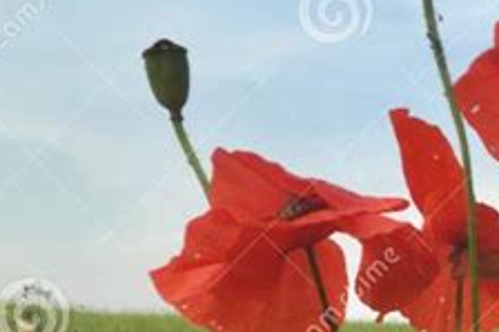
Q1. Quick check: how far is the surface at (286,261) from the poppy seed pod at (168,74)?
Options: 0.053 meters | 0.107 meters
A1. 0.053 meters

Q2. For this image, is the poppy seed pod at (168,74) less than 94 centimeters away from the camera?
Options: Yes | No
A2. Yes

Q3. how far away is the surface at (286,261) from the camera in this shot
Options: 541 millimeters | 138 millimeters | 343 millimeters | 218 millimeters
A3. 541 millimeters

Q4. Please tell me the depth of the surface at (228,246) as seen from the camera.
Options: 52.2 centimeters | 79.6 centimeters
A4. 52.2 centimeters

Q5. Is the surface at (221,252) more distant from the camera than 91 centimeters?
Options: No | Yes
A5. No

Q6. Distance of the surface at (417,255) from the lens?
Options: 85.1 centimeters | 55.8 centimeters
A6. 55.8 centimeters

